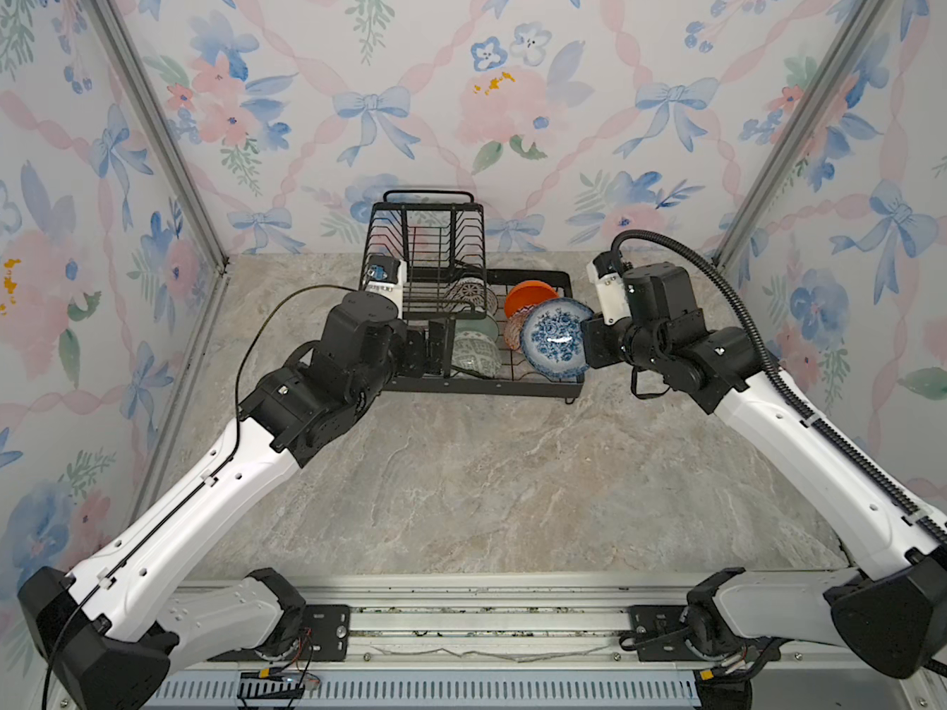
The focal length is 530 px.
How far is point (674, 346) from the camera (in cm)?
56.6
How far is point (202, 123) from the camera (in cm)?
100.0
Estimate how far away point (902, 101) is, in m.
0.797
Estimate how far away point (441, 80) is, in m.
0.950
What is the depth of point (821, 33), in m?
0.874
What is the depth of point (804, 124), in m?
0.969
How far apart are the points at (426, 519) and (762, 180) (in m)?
0.942
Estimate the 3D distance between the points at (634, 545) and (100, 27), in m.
1.173
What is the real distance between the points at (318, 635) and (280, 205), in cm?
82.1
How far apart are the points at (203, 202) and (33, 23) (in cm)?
46.1
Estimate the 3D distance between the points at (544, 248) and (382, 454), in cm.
62.0
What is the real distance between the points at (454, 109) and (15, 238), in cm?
70.9
